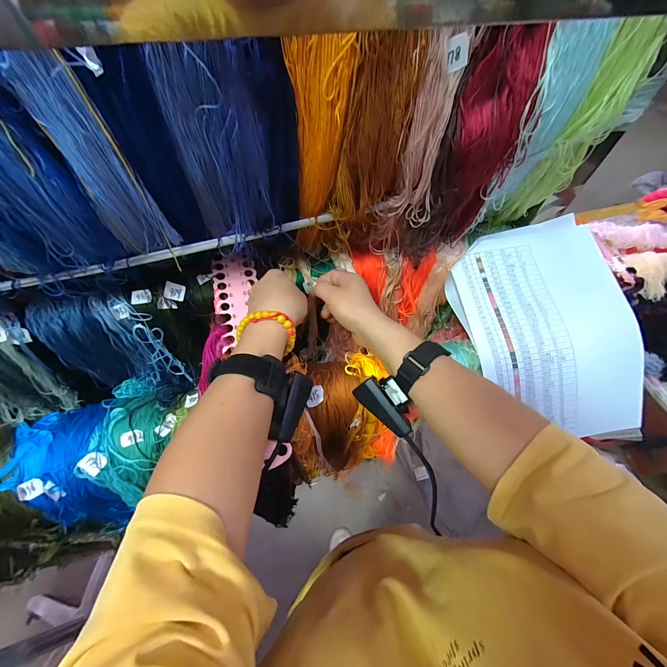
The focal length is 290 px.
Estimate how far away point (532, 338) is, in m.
0.368
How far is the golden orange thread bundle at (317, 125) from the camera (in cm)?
26.5
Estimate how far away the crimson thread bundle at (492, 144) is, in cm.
30.6
